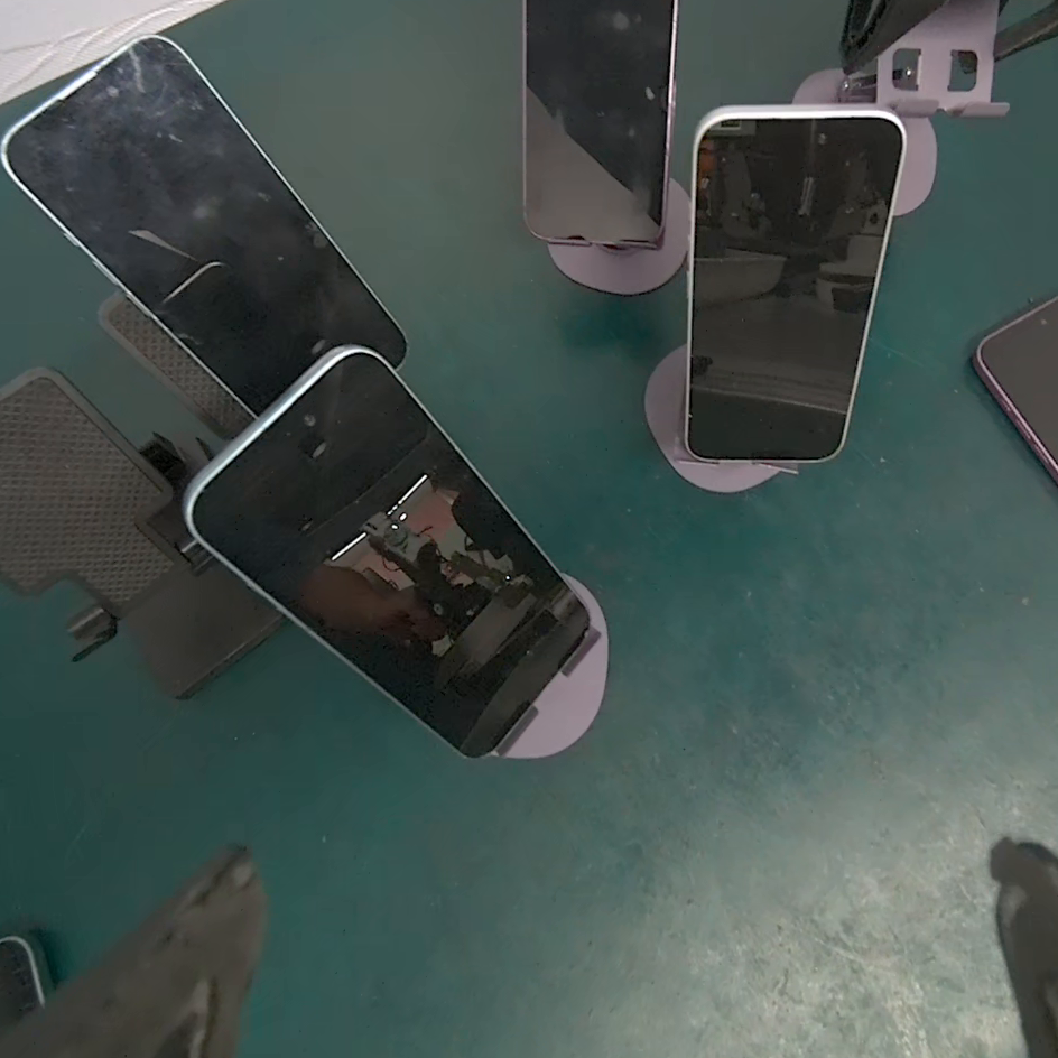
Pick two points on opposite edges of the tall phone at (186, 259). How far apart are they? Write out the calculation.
True size ≈ 7.0 cm
Edge pixels: (134, 301), (284, 182)
Size in pixels = √((284 − 134)² + (301 − 182)²) = 191 px
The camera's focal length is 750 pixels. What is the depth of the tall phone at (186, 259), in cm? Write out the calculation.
Distance from the camera = focal length × true size ÷ size in pixels = 750 × 7.0 ÷ 191 = 27.5 cm
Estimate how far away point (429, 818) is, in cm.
33.7
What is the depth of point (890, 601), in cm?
36.2
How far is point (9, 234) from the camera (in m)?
0.452
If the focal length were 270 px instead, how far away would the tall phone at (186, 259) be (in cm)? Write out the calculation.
Distance from the camera = focal length × true size ÷ size in pixels = 270 × 7.0 ÷ 191 = 9.9 cm
